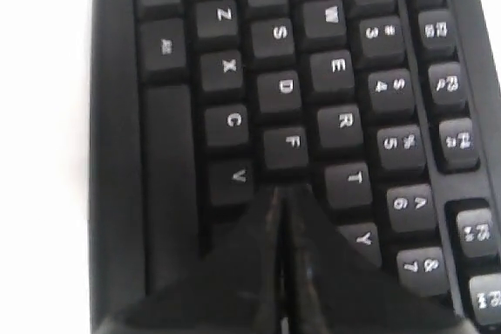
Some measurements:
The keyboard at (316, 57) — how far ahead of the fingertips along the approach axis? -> I'd say 0.049 meters.
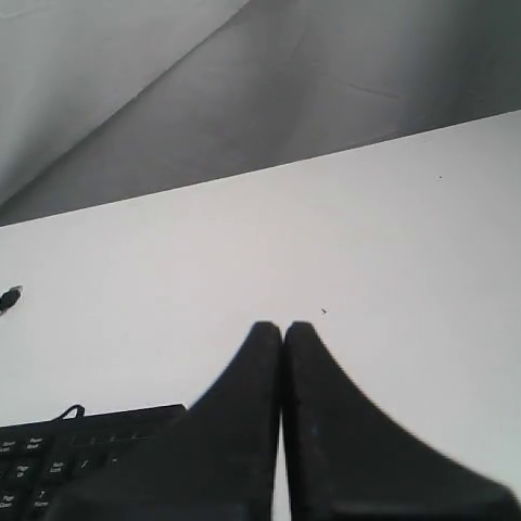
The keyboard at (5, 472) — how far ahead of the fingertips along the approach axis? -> I'd say 0.148 meters.
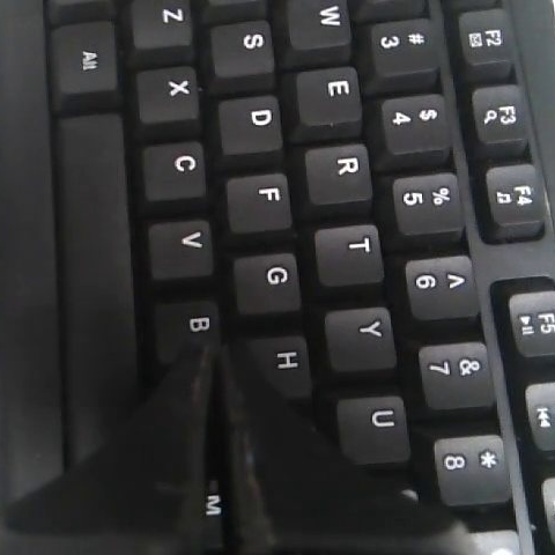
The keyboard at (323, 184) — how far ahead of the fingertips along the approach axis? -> I'd say 0.031 meters.
